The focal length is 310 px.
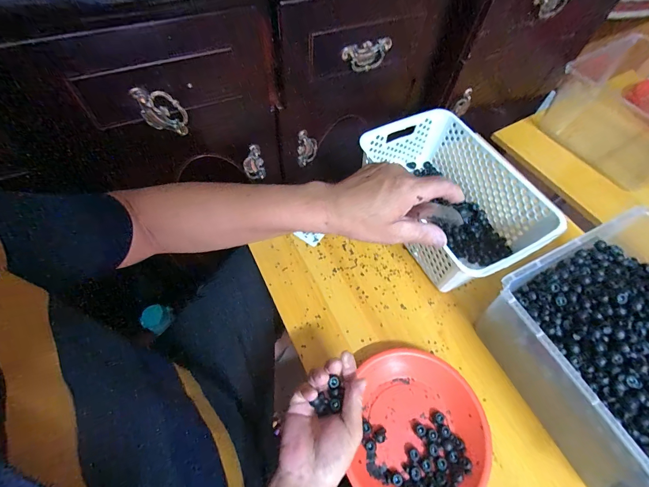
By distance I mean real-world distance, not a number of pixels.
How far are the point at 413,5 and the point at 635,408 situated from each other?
60.8 centimetres

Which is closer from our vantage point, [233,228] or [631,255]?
[233,228]

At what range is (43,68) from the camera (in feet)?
1.126

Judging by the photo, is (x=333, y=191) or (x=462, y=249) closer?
(x=333, y=191)

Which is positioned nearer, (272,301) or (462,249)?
(272,301)

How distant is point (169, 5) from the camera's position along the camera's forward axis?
341 mm

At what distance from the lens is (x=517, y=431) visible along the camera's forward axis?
436 mm

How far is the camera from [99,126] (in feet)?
1.385

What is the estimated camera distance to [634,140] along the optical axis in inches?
32.04

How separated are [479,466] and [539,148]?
723mm

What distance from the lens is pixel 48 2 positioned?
0.987ft

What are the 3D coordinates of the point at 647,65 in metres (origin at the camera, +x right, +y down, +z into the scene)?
(1.313, -0.723, 1.268)

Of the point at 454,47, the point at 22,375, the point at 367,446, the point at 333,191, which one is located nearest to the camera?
the point at 22,375

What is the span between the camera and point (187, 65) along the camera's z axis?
0.408 m

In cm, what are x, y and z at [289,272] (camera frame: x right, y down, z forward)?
(-5.9, 4.8, 52.9)

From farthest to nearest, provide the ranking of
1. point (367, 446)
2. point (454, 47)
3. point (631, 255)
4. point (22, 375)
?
point (454, 47) → point (631, 255) → point (367, 446) → point (22, 375)

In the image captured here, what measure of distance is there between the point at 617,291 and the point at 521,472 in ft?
0.889

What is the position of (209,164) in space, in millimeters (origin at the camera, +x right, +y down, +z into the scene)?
(-206, -142, 560)

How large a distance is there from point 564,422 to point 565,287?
6.77 inches

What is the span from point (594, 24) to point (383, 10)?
19.48 inches

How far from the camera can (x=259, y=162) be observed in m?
0.603

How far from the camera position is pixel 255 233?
1.145 feet

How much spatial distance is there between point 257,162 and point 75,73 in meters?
0.290
